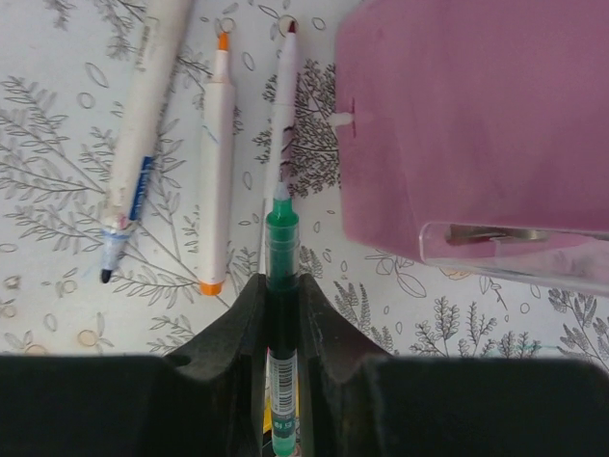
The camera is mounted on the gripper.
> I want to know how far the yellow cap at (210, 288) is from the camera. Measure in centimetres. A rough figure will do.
19
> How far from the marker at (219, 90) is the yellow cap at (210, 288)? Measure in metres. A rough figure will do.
0.09
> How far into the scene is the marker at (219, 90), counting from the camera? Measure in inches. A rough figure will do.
7
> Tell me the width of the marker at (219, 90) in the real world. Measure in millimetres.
13
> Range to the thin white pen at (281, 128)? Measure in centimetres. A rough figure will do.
18
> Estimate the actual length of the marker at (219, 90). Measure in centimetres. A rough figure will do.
11
